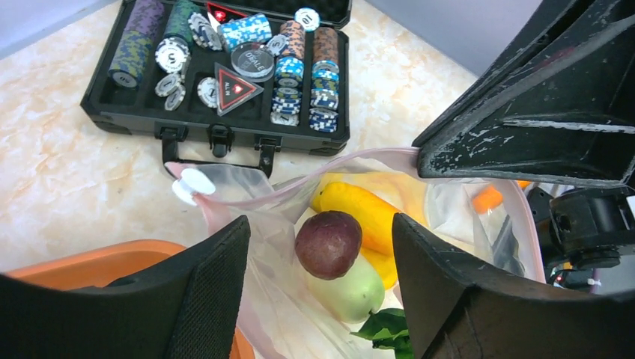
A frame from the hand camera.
Point 153,331 is less than 40 millimetres from camera, true?
=> No
If I drew a straight line from point 210,26 to point 195,57, how long would it be in mm? Just the number.
=> 52
How far does the camera sit from point 572,62 in mm? Just the number.
=> 106
Find out if point 210,26 is farther than 200 millimetres from the camera
=> Yes
Tell me the distance from the viewpoint to point 195,57. (Unit: mm) Just the number.
=> 441
Is point 240,156 more distant from the camera than 320 millimetres?
=> Yes
How far does point 583,152 lie from the point of view of this shot in mm? Just the number.
=> 134
